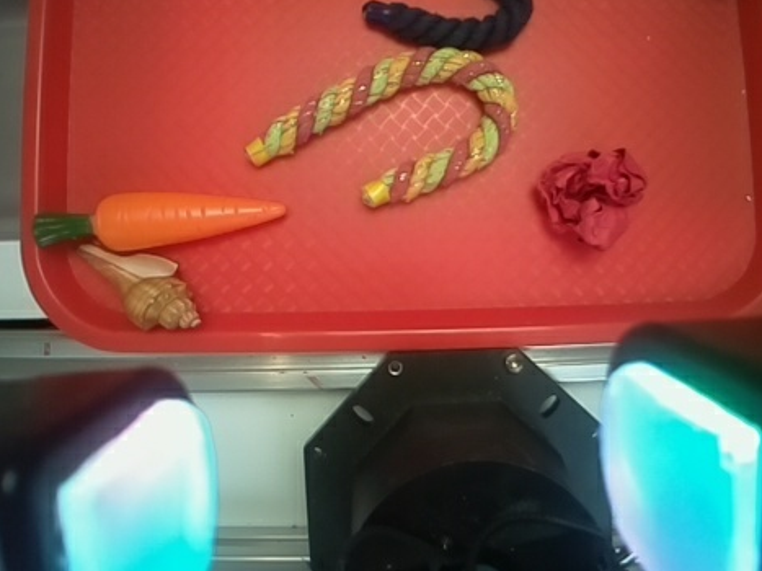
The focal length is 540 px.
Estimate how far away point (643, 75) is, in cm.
31.3
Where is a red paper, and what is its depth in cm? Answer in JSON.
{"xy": [589, 199], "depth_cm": 29.7}
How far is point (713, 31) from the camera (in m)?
0.317
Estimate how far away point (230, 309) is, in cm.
29.8
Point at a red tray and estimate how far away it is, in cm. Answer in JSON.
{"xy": [57, 59], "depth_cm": 29.9}
